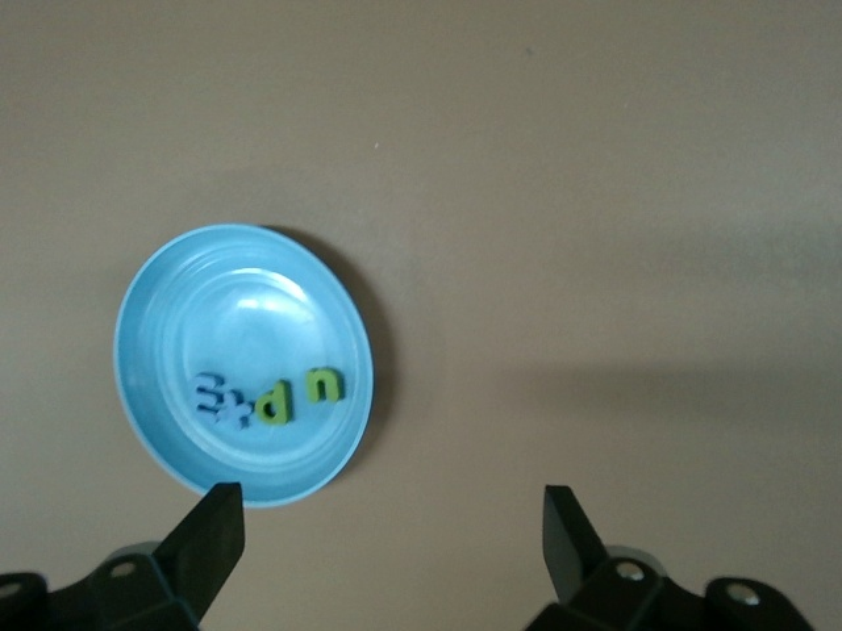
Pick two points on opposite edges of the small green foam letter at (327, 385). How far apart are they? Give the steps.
Actual span ≈ 2.6 cm
Edge pixels: (307, 385), (342, 385)
Span in pixels = 342 - 307 = 35 px
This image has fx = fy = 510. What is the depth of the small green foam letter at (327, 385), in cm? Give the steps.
Distance from the camera = focal length · actual span / span in pixels = 510 · 2.6 / 35 = 37.9 cm
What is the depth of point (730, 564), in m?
0.32
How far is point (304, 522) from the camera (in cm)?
38.5
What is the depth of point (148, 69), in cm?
36.5
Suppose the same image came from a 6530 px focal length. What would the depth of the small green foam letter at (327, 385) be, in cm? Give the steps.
Distance from the camera = focal length · actual span / span in pixels = 6530 · 2.6 / 35 = 485.1 cm
